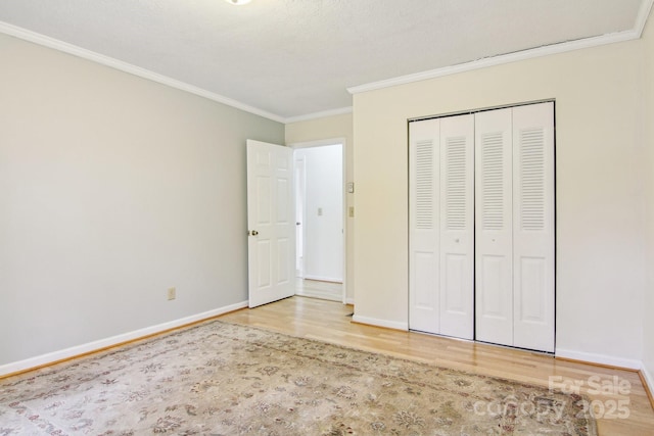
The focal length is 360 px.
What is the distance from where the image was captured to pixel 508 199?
10.1 feet

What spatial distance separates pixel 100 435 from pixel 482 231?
3044 millimetres

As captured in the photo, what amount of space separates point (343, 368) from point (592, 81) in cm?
287

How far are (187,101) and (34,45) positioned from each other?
1328 mm

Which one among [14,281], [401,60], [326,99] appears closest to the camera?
[14,281]

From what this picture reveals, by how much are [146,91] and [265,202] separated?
71.7 inches

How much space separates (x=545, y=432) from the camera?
6.15ft

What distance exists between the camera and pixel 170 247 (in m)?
3.66

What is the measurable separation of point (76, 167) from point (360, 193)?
8.32 feet

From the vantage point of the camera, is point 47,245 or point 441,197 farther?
point 441,197

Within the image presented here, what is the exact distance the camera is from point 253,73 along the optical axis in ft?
11.3

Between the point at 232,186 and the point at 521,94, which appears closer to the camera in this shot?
the point at 521,94

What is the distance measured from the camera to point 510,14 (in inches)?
95.6

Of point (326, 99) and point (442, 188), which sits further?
point (326, 99)

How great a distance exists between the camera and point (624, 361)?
2656 millimetres

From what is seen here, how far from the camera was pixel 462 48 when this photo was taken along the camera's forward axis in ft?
9.59

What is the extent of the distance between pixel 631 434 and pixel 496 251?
4.97ft

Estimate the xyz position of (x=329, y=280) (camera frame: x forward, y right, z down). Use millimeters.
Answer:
(6305, 44, 1083)

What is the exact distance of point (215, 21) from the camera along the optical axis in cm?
250

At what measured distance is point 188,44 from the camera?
2.84 metres

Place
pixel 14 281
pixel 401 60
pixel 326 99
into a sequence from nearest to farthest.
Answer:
1. pixel 14 281
2. pixel 401 60
3. pixel 326 99

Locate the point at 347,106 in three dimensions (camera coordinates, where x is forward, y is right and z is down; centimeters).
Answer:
(456, 26, -140)

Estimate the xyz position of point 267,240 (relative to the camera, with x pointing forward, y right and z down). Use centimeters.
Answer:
(469, -77, 29)
